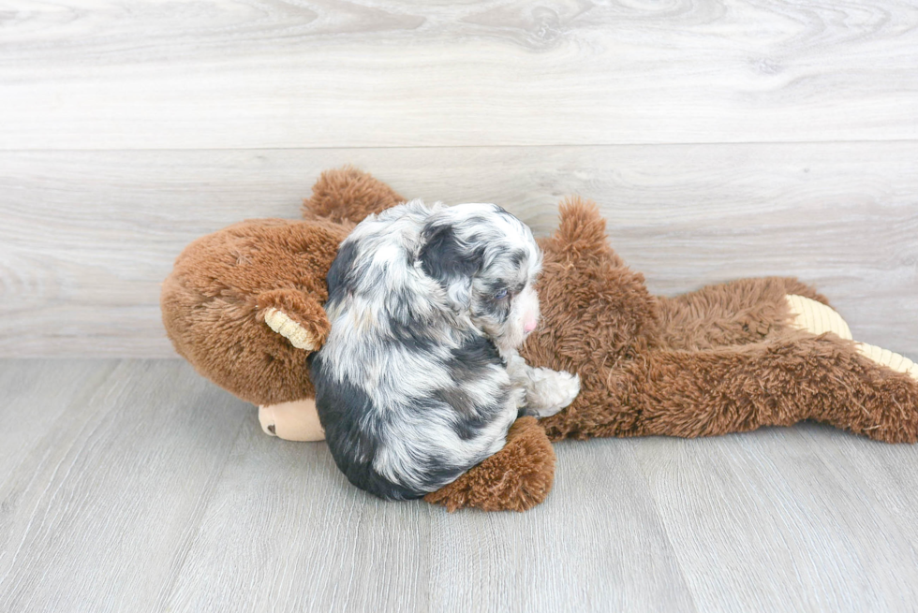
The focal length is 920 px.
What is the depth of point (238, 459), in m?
0.749
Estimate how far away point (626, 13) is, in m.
0.760
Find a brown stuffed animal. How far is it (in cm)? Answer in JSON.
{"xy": [267, 299], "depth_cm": 65.6}
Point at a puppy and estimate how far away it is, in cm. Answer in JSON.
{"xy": [431, 346], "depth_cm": 64.7}
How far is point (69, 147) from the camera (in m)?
0.819
